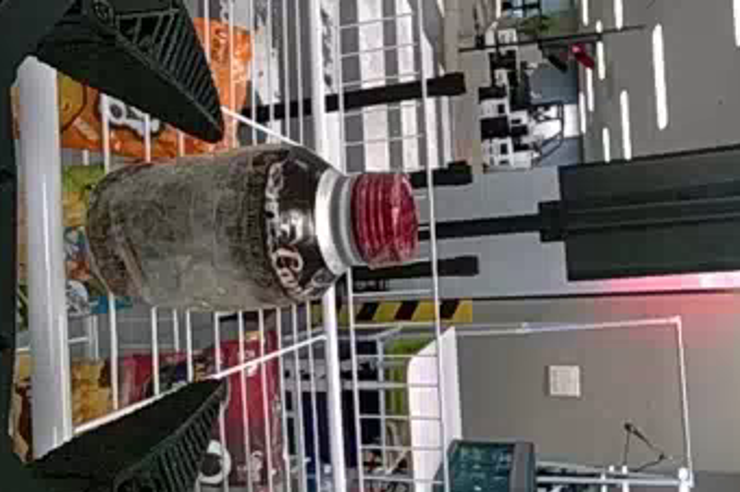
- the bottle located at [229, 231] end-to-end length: 12.7 centimeters
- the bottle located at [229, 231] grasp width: 6.1 centimeters
